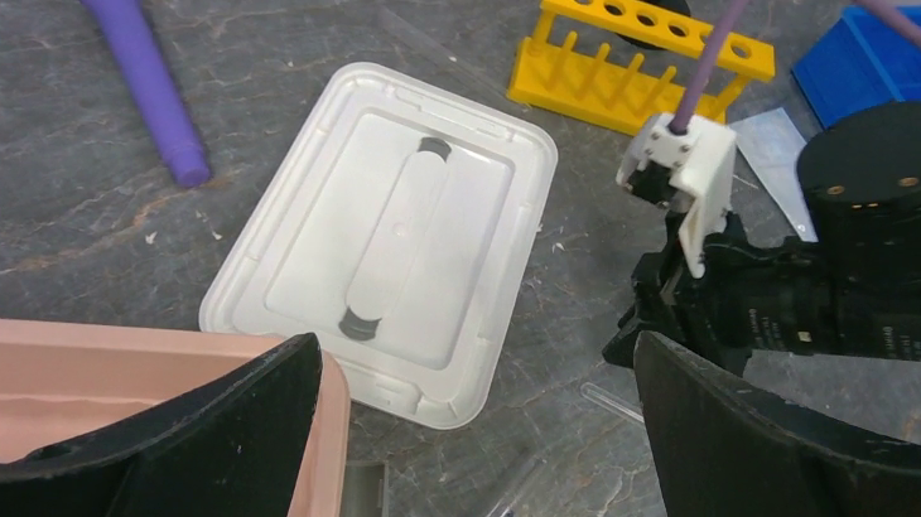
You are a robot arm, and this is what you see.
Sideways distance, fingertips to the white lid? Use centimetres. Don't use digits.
eight centimetres left
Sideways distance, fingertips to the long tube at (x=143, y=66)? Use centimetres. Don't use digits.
twenty-seven centimetres left
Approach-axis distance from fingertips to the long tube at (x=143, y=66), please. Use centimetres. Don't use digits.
thirty-three centimetres
